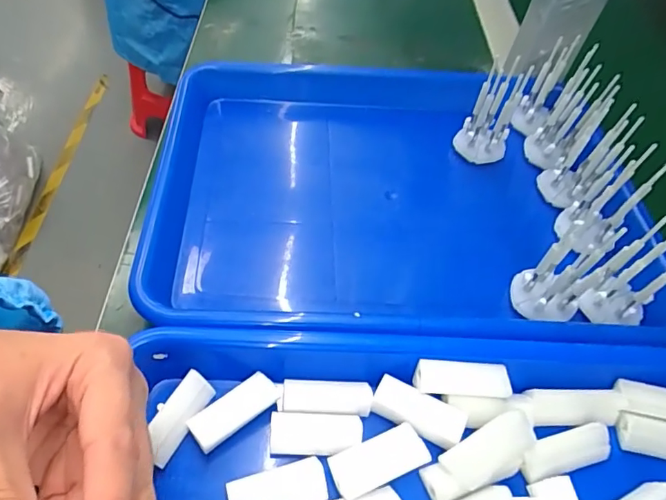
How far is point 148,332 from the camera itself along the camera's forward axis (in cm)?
25.1

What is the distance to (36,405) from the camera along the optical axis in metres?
0.160

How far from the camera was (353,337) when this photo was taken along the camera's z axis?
0.863ft

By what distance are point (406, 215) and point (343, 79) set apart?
14.0cm

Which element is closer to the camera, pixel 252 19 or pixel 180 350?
pixel 180 350

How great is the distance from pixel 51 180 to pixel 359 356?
1351 millimetres

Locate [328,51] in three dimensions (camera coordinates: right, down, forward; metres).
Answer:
(-0.005, -0.202, 0.503)

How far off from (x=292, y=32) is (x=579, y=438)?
42.7cm

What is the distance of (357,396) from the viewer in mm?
257

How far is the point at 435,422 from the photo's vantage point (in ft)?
0.826

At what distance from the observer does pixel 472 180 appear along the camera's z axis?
388mm

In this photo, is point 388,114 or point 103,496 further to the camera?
point 388,114

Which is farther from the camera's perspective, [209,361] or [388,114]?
[388,114]

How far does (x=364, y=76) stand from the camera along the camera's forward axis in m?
0.417

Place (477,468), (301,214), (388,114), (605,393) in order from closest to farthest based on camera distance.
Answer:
1. (477,468)
2. (605,393)
3. (301,214)
4. (388,114)

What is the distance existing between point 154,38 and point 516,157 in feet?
3.488

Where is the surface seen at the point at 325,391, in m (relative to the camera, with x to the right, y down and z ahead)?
(-0.004, 0.075, 0.261)

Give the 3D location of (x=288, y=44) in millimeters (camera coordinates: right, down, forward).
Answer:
(-44, -202, 483)

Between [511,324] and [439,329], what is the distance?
0.042 m

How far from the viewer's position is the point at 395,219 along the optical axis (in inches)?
13.98

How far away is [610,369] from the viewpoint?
0.912ft

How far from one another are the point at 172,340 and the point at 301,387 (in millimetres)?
73

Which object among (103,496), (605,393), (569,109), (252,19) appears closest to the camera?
(103,496)
